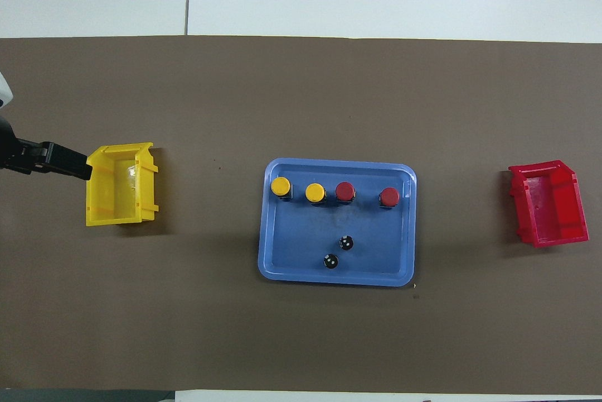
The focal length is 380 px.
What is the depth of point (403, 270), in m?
0.818
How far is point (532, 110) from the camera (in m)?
0.881
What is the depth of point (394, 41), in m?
0.893
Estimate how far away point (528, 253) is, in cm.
84.3
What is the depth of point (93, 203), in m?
0.789
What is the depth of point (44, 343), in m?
0.816
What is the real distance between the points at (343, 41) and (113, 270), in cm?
73.1
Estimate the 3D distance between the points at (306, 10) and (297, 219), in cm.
50.2
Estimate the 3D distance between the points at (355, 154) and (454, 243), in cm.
29.7
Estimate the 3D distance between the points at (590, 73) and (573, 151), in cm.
18.8
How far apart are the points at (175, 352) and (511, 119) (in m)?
0.904
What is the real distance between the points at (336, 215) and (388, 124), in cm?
24.1
